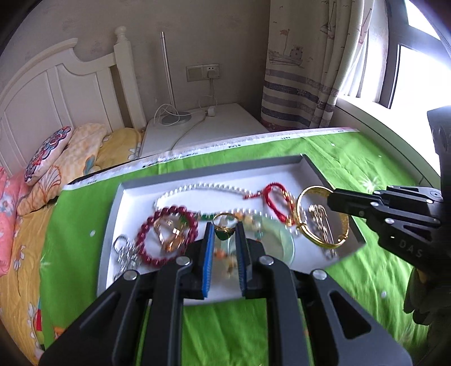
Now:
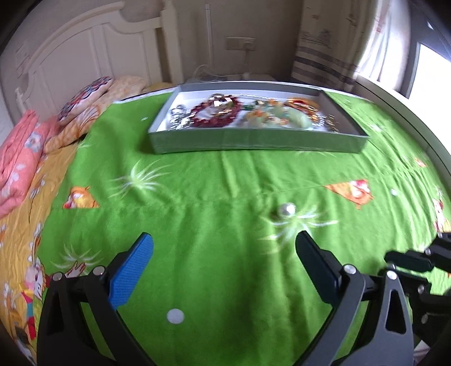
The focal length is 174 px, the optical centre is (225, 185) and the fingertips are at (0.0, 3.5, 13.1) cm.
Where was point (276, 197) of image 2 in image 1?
[246, 362]
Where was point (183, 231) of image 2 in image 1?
out of view
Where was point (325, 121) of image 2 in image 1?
[313, 221]
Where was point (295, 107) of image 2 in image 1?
[271, 202]
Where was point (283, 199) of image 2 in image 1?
[253, 362]
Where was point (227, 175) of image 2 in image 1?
[193, 341]
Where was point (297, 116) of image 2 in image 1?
[274, 229]
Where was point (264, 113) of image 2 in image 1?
[227, 257]
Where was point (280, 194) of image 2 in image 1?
[250, 359]
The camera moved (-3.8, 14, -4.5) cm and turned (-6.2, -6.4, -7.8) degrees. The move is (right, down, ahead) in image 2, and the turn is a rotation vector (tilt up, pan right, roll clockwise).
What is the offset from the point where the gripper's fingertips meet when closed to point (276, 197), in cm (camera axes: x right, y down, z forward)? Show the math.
Match in image 1: (246, 362)
Lens distortion: too large to triangulate
Depth ≈ 15.5 cm
Right of the camera ≈ 4.7 cm
Down from the camera ≈ 1.1 cm
From the fingertips = (right, down, depth) - fingertips = (4.7, 1.1, 15.5) - (0.0, 3.5, 13.1) = (4.7, -2.4, 2.4) cm
If I closed now, would that point be between the fingertips? no
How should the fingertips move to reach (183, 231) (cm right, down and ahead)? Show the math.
Match in image 1: out of view, so can't triangulate
Depth ≈ 13.8 cm
Right of the camera ≈ -3.5 cm
Down from the camera ≈ 3.8 cm
From the fingertips = (right, down, depth) - fingertips = (-3.5, 3.8, 13.8) - (0.0, 3.5, 13.1) = (-3.5, 0.3, 0.7) cm
If I closed now, would that point be between the fingertips? maybe
